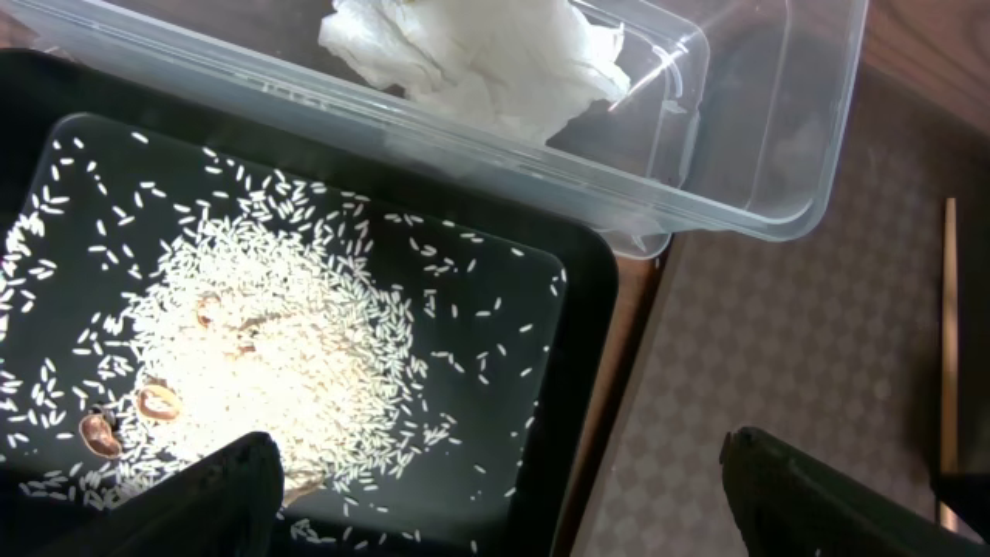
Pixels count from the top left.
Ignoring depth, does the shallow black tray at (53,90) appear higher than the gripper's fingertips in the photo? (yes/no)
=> yes
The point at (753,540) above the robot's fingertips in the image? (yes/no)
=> no
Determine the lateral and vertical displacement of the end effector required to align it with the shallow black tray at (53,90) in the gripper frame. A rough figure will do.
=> left: 0.18 m; up: 0.05 m
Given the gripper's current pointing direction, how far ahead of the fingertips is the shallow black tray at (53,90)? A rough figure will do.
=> about 0.15 m
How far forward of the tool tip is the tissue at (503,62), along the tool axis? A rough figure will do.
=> about 0.19 m
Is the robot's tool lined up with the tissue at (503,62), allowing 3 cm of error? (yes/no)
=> no
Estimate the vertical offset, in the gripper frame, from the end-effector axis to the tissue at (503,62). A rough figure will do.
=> up: 0.06 m
